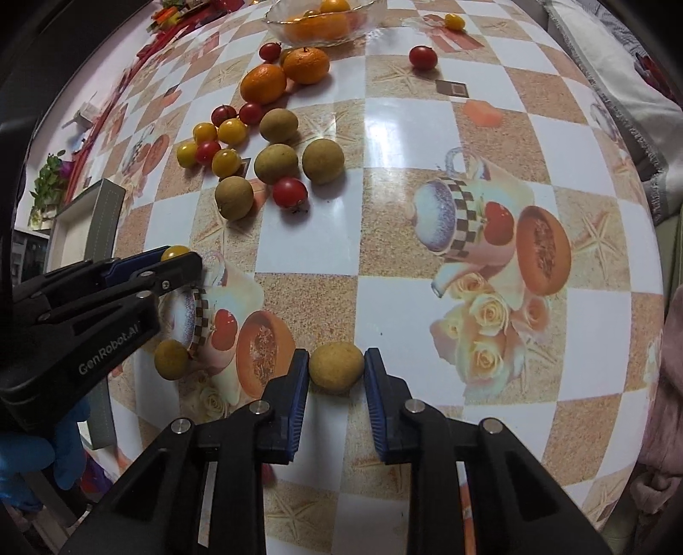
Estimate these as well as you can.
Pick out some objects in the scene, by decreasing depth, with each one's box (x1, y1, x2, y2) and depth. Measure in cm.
- red cherry tomato: [211, 105, 237, 127], 16.3 cm
- red cherry tomato: [196, 140, 222, 166], 16.1 cm
- red cherry tomato: [239, 103, 264, 125], 15.8 cm
- red cherry tomato: [272, 177, 308, 209], 13.9 cm
- red cherry tomato: [484, 202, 514, 246], 12.3 cm

